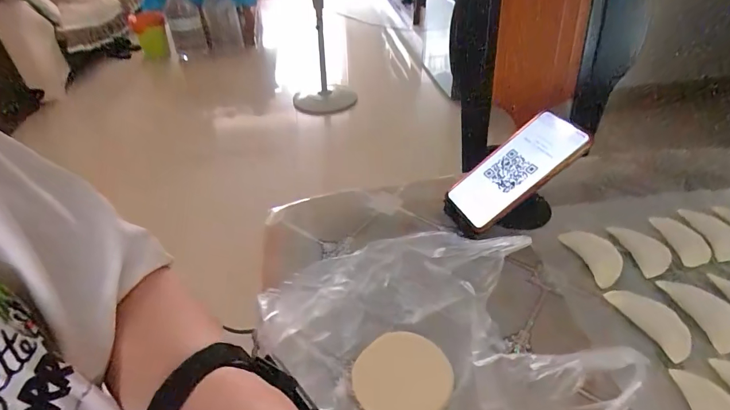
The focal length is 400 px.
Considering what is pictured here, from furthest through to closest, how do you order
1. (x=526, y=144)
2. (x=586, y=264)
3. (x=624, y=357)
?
1. (x=526, y=144)
2. (x=586, y=264)
3. (x=624, y=357)

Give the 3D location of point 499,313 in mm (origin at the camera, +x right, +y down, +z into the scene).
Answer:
(128, 104, 380)

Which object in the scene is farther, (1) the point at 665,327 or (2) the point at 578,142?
(2) the point at 578,142

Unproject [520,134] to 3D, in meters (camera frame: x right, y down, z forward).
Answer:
(0.190, -0.087, 0.490)

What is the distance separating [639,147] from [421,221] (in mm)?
262

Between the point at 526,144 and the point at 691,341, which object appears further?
the point at 526,144

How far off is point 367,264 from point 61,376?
0.853ft

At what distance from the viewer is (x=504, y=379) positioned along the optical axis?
0.293 meters

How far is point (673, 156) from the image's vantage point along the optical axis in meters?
0.473

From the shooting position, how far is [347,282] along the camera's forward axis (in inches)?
15.70

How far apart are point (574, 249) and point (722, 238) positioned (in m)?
0.171

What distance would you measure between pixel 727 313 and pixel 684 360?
0.081 meters

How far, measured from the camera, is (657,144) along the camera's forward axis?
1.509 feet

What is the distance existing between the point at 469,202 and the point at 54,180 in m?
0.393

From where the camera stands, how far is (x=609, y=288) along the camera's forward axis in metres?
0.403

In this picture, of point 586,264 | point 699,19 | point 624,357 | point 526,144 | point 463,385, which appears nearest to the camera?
point 624,357

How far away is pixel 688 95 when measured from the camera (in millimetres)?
422

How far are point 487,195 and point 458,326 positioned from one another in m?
0.174

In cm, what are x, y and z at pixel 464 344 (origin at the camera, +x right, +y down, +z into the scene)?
(8.7, 12.2, 34.9)

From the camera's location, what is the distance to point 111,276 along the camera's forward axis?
24.4 cm

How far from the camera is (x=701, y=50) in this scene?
382mm

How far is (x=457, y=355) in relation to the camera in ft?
1.134

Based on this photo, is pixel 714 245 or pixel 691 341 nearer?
pixel 691 341
